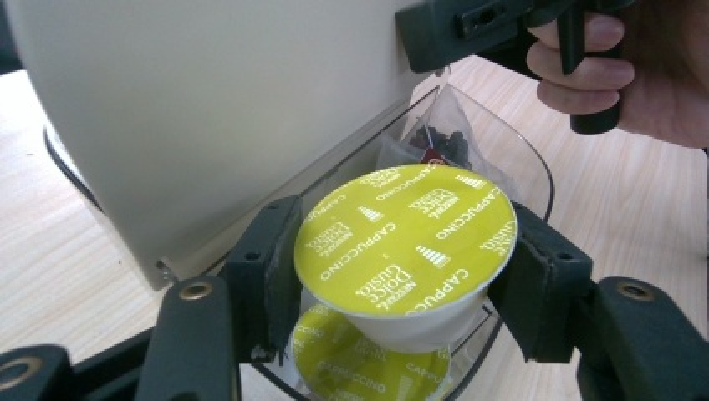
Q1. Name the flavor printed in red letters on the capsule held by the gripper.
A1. The letters are white, reading Cappuccino.

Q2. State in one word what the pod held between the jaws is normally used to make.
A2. Coffee

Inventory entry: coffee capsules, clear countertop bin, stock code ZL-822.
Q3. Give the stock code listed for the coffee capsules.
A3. The stock code is ZL-822.

Q4. Does the gap between the lens and the point at 196,71 exceed 20 centimetres?
A4. No

Q5. Compute the depth of the tea bag at 433,139 in camera coordinates.
A5. 18.0 centimetres

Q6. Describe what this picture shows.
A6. A black gripper holds a coffee capsule with a yellow-green lid above a clear container holding another capsule and a tea bag, while a hand grips a black handle nearby.

Q7. I want to know how far the yellow-lidded capsule at 360,368 is from the point at 196,71.
A7. 9.6 centimetres

